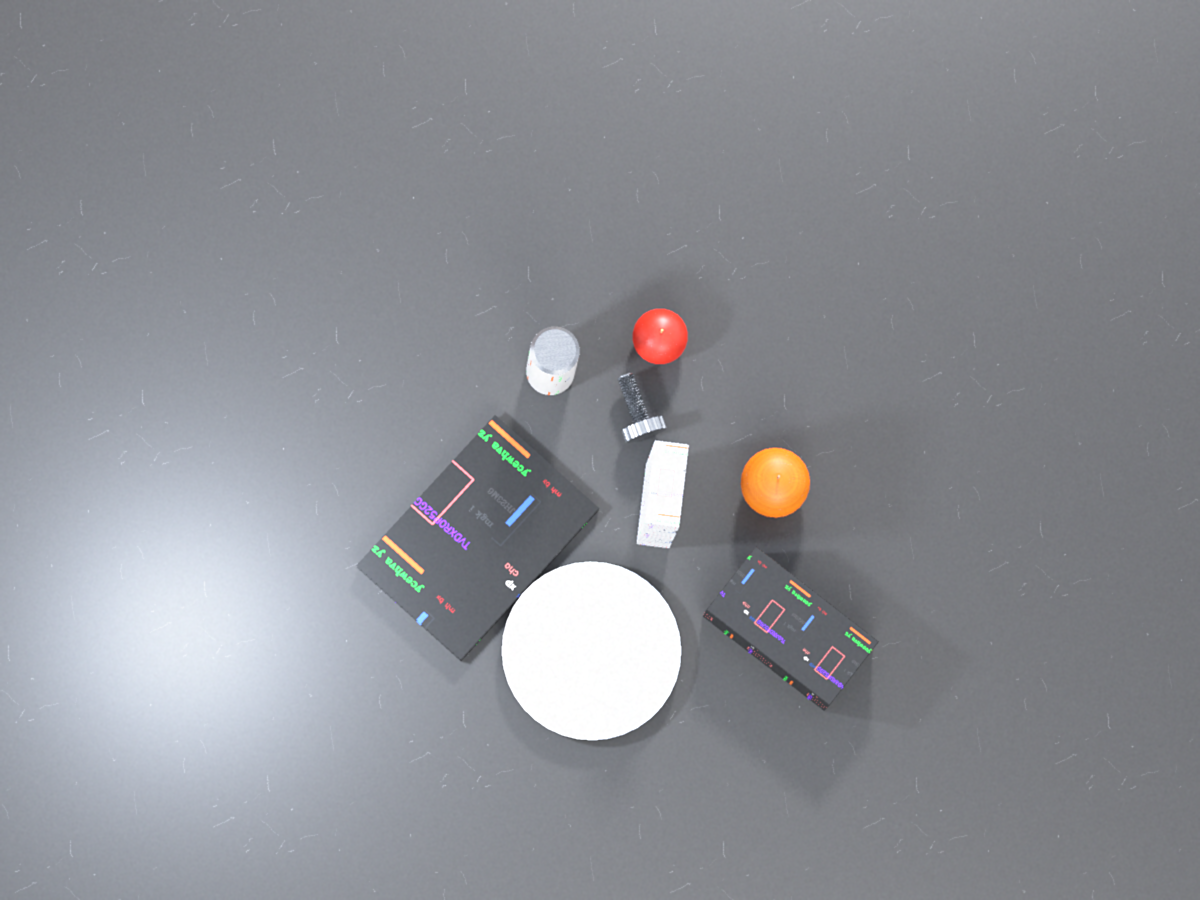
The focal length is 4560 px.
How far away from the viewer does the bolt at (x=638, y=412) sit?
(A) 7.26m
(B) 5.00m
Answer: B
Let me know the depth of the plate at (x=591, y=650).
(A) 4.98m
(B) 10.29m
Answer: A
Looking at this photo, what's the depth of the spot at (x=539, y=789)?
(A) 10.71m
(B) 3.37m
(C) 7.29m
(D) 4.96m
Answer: D
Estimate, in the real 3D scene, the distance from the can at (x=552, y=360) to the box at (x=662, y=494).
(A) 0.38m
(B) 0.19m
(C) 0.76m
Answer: B
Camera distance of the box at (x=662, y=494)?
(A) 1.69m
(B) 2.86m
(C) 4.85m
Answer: C
